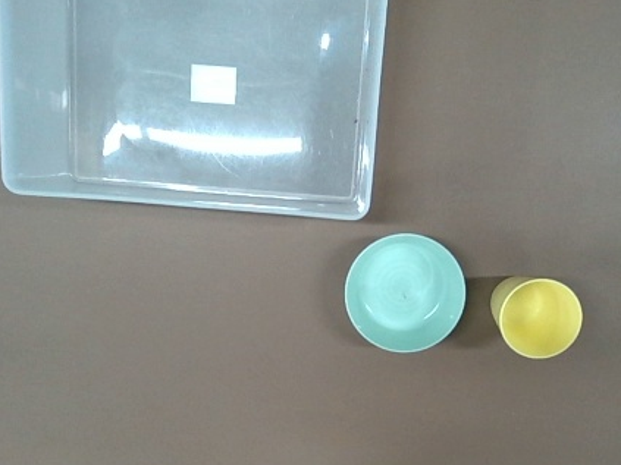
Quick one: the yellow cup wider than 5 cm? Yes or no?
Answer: Yes
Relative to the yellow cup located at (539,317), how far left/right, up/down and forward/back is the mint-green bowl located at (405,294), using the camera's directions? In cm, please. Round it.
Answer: Left 13 cm / up 2 cm / forward 3 cm
